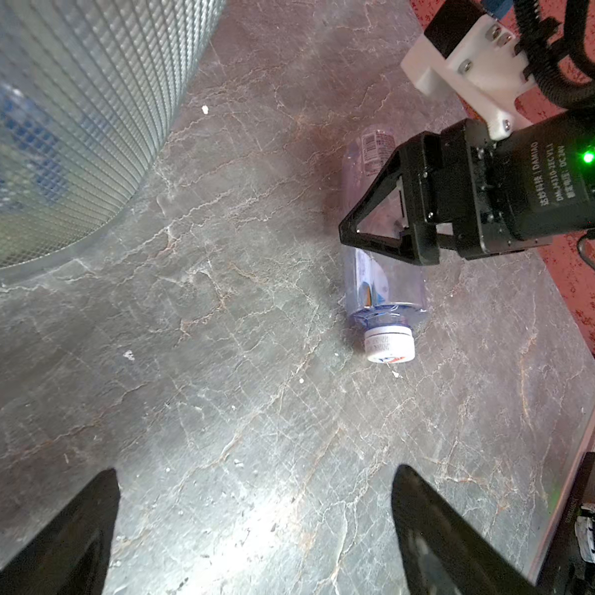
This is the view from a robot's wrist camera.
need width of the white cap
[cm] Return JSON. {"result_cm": 3.4}
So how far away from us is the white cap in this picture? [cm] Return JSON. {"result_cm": 23.7}
